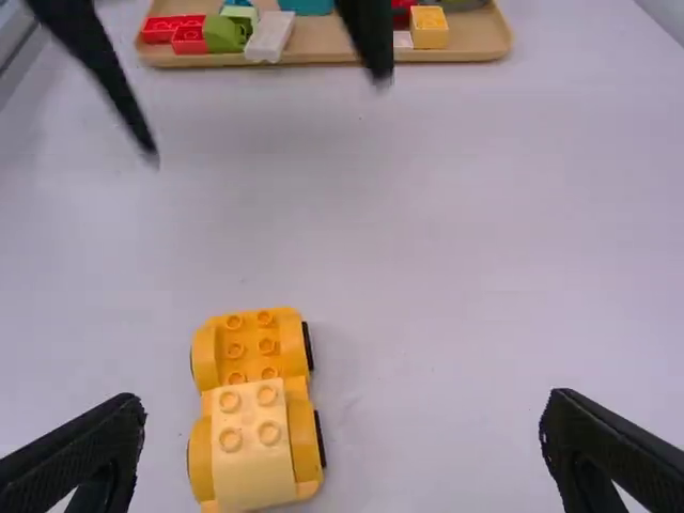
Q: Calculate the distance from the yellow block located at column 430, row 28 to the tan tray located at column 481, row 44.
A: 6.4 cm
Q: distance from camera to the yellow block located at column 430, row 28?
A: 39.9 cm
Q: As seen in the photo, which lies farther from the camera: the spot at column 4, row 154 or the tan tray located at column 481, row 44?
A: The tan tray located at column 481, row 44
